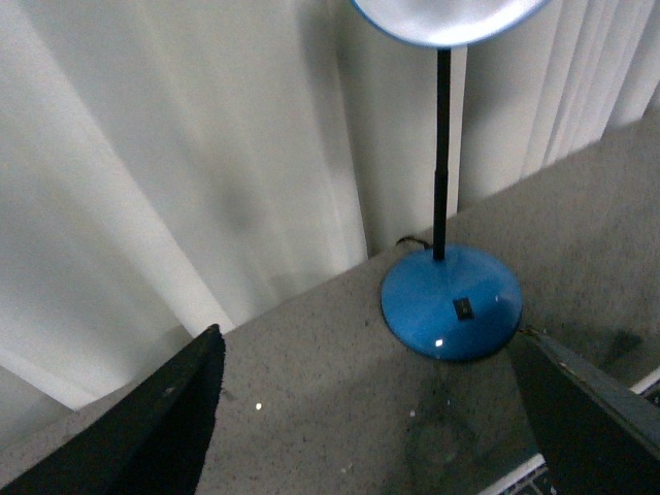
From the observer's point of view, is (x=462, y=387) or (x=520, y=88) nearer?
(x=462, y=387)

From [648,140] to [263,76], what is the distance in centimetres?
53.3

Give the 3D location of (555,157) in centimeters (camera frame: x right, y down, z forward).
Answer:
(30.0, -12.9, 54.3)

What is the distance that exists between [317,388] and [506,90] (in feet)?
1.177

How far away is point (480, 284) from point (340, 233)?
14.8 cm

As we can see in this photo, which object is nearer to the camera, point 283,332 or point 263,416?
point 263,416

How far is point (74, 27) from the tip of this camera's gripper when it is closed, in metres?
0.252

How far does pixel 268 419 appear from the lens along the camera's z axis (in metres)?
0.374

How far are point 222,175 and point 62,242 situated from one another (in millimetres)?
136

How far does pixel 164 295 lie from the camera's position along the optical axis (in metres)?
0.386

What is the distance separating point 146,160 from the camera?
295 mm

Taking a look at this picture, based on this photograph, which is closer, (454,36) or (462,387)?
(454,36)

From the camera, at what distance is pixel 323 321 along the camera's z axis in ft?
1.441

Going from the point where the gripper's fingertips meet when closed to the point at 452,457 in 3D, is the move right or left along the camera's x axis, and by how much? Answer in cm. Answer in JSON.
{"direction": "right", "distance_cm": 8.9}

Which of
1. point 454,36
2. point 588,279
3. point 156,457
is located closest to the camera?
point 156,457

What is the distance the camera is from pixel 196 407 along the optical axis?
0.079 m

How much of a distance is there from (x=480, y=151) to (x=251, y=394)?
36.9 cm

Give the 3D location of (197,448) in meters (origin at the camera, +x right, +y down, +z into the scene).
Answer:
(-0.026, 0.039, 0.082)

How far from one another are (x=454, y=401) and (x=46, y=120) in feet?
1.205

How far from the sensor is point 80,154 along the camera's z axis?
10.66 inches

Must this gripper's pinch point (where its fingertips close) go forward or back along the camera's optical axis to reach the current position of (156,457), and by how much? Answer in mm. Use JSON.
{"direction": "back", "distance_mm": 37}

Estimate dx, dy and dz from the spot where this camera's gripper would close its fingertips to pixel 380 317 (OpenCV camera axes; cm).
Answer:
(4.4, 4.4, 32.9)

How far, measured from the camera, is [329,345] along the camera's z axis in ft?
1.365

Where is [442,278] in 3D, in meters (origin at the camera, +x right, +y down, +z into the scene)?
(0.113, 0.025, 0.412)

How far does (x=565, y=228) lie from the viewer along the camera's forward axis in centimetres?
46.7

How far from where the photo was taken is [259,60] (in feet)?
0.987

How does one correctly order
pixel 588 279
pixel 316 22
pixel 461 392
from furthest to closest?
pixel 588 279, pixel 461 392, pixel 316 22
